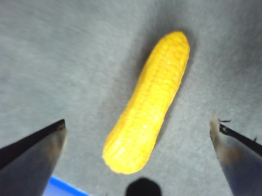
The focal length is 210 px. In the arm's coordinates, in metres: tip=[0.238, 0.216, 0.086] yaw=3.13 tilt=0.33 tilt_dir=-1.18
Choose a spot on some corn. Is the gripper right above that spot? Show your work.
Corn: pixel (148, 102)
Where the gripper would land: (145, 115)
Error right in the picture ≈ 0.002 m
Error up in the picture ≈ 0.010 m
Picture right, in the arm's axes = (cos(yaw), sin(yaw)) = (cos(3.13), sin(3.13)) = (-1.000, 0.012)
Picture up, in the arm's axes = (-sin(yaw), cos(yaw)) = (-0.012, -1.000)
Move = error right × picture right + error up × picture up = 0.002 × (-1.000, 0.012) + 0.010 × (-0.012, -1.000) = (-0.002, -0.010) m
Goal = tip + move = (0.238, 0.216) + (-0.002, -0.010) = (0.236, 0.206) m
Length of the move = √((-0.002)² + (-0.010)²) = 0.010 m
Lined up (within 0.02 m)? 0.010 < 0.02, so yes
